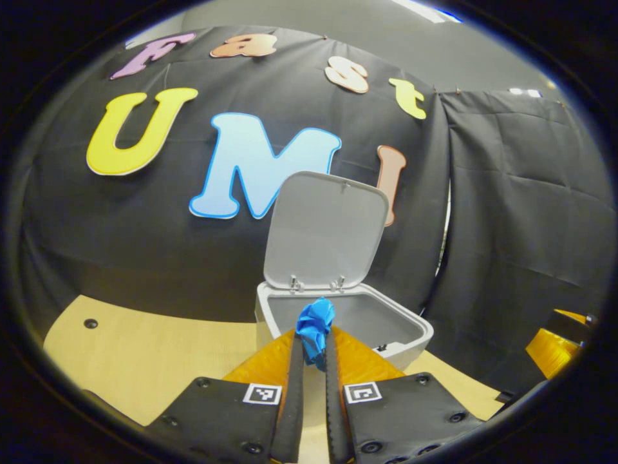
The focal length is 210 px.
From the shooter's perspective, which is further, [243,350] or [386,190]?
[386,190]

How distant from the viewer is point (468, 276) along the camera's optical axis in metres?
0.723

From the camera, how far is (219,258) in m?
0.553

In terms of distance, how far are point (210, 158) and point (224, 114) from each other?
0.518ft

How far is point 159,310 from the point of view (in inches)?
19.68

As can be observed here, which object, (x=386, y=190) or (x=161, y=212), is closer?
(x=161, y=212)

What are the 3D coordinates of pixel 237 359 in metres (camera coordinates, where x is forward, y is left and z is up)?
(0.429, 0.191, -0.386)

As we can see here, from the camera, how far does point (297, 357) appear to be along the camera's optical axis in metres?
0.092

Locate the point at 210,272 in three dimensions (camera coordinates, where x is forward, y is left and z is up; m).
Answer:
(0.550, 0.292, -0.133)

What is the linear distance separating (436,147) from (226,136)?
100.0 cm

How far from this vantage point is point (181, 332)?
473 mm

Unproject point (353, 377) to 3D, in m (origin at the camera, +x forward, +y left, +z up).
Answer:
(0.069, -0.020, -0.074)

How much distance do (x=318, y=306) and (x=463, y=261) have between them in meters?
0.952

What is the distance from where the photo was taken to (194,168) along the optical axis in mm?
482

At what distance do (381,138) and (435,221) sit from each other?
51.6 centimetres

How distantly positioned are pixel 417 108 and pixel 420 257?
35.25 inches

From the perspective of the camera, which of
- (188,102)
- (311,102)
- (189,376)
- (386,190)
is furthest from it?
(386,190)

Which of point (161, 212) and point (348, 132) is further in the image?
point (348, 132)

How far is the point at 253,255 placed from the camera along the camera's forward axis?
59.4 centimetres

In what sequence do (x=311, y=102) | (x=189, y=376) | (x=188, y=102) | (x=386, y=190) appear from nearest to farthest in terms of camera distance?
(x=189, y=376), (x=188, y=102), (x=311, y=102), (x=386, y=190)

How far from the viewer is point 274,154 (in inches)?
21.92

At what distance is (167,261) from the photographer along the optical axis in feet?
1.619

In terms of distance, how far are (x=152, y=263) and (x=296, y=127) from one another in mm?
643
